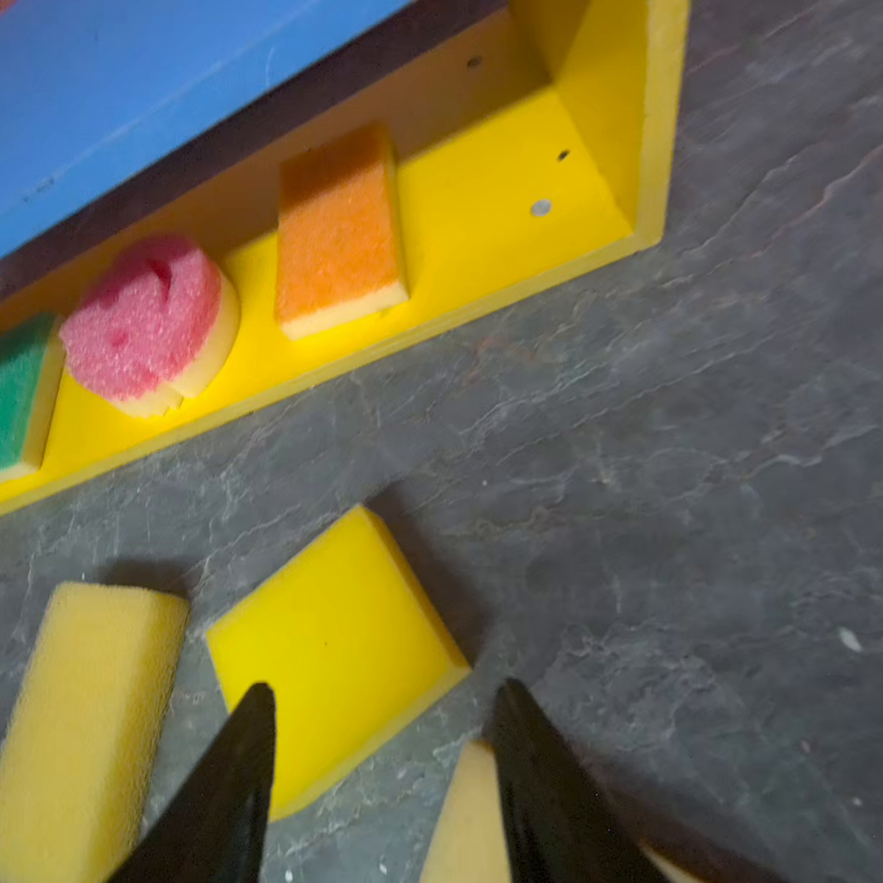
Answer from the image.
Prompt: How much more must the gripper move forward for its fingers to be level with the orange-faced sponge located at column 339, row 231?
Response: 21.9 centimeters

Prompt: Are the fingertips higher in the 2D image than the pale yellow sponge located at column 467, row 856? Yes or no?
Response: Yes

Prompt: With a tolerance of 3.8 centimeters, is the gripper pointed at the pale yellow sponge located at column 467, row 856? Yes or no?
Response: No

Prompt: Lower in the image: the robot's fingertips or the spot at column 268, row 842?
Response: The spot at column 268, row 842

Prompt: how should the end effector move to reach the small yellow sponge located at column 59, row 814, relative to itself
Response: Left: 12.7 centimeters / down: 13.6 centimeters / forward: 5.4 centimeters

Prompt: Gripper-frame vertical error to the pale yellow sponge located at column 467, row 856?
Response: Down: 8.5 centimeters

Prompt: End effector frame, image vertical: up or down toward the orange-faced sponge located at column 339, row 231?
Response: Up

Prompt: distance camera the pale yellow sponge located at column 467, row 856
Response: 14.7 centimeters

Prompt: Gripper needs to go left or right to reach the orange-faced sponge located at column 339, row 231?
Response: Left

